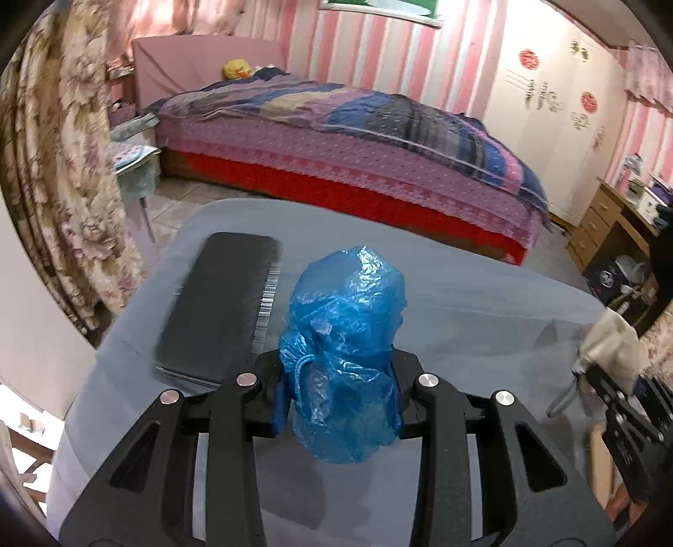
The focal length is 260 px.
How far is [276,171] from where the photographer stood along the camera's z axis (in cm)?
110.2

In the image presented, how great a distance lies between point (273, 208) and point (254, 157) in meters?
0.93

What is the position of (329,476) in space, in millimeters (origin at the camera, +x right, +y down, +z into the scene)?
(-5, 133, 126)

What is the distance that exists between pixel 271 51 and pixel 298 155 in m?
2.19

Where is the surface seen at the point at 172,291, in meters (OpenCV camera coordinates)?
(-0.154, 0.022, 0.209)

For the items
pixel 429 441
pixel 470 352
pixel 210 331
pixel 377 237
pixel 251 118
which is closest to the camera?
pixel 429 441

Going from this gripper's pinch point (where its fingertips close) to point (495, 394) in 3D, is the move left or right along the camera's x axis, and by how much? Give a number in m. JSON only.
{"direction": "right", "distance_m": 0.048}

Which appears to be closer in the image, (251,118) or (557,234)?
(251,118)

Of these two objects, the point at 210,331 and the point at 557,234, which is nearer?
the point at 210,331

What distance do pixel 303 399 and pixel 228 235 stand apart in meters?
0.21

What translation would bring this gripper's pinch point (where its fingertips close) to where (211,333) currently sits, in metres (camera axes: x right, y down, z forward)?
(-0.093, 0.015, 0.044)

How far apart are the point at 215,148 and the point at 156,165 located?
520 mm

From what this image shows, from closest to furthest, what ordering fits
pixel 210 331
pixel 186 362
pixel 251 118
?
pixel 186 362 < pixel 210 331 < pixel 251 118

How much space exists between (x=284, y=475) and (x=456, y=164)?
103.3cm

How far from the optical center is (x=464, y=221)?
39.39 inches

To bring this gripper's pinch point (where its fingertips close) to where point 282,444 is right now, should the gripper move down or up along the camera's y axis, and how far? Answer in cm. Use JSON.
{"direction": "down", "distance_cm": 7.9}

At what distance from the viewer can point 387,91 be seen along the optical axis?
7.557 ft

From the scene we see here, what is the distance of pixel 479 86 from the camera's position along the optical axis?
6.315 feet

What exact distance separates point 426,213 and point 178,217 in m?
1.16

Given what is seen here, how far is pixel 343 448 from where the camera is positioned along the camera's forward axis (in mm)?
79

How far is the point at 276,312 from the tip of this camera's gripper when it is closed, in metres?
0.10

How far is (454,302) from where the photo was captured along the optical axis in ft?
0.80

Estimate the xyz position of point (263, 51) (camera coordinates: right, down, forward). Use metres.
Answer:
(-0.746, -2.212, 1.903)

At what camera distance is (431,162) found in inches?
35.15

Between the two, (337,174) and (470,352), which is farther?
(337,174)

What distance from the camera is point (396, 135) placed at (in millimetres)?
892

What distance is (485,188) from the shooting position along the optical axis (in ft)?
2.87
